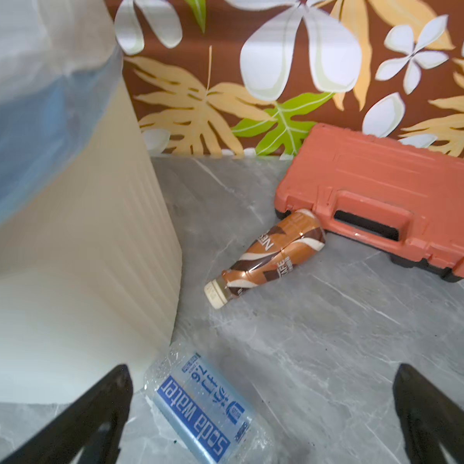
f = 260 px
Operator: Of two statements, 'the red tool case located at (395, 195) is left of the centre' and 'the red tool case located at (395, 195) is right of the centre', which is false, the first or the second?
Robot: the first
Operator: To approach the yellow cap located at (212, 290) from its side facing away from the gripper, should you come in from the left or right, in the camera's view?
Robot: left
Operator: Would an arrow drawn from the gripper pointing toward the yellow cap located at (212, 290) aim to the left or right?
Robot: left
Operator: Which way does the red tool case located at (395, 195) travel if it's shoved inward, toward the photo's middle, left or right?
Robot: left
